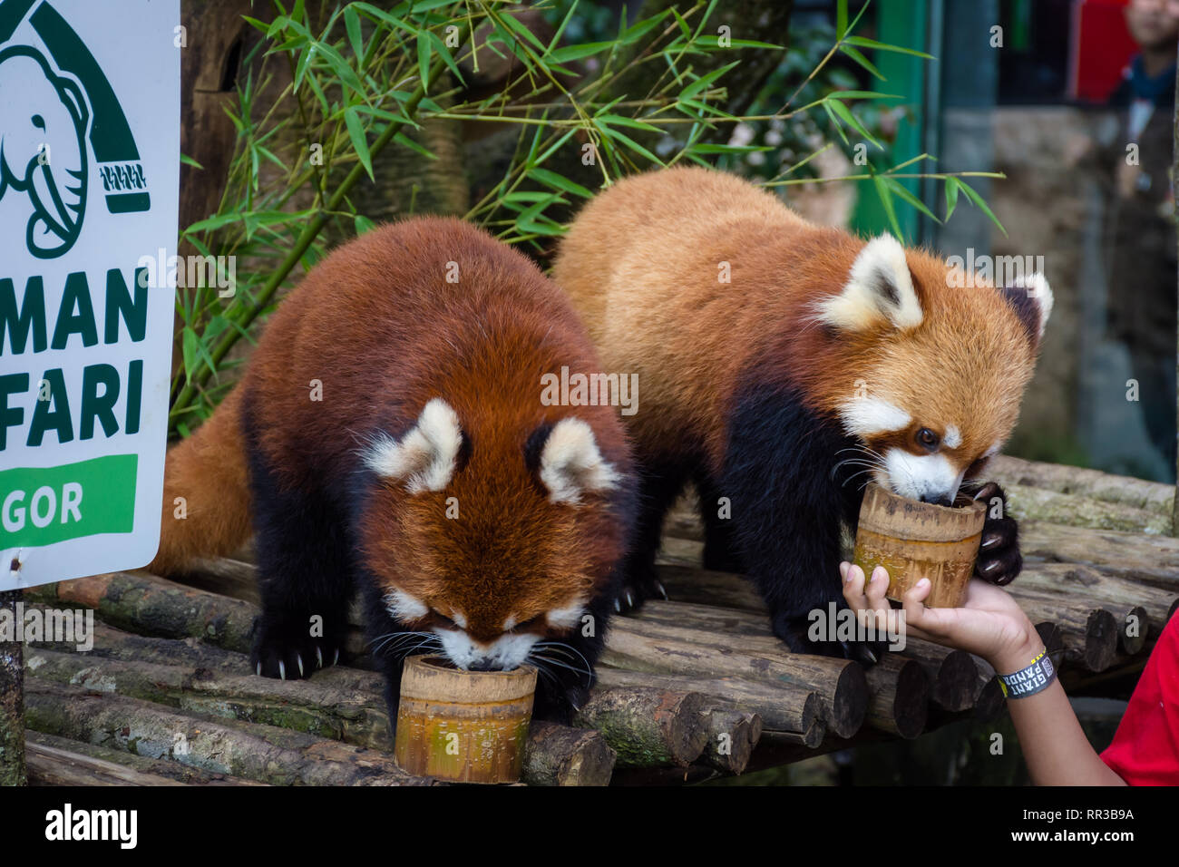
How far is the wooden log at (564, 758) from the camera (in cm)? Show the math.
Endpoints: (524, 755), (616, 755)
True size ≈ 18.5 cm
Size in pixels = 616 − 524 = 92 px
Focal length ≈ 1180 px
Depth = focal length × true size / size in pixels = 1180 × 18.5 / 92 = 237.3 cm
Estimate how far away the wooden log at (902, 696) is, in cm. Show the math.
Endpoints: (897, 654), (897, 736)
True size ≈ 19.6 cm
Size in pixels = 736 − 654 = 82 px
Depth = focal length × true size / size in pixels = 1180 × 19.6 / 82 = 282.0 cm
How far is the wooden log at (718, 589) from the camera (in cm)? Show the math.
Endpoints: (661, 581), (760, 596)
True size ≈ 31.5 cm
Size in pixels = √((760 − 661)² + (596 − 581)²) = 100 px
Depth = focal length × true size / size in pixels = 1180 × 31.5 / 100 = 371.7 cm
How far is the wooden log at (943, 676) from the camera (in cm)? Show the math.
Endpoints: (902, 654), (978, 676)
True size ≈ 19.6 cm
Size in pixels = √((978 − 902)² + (676 − 654)²) = 79 px
Depth = focal length × true size / size in pixels = 1180 × 19.6 / 79 = 292.8 cm
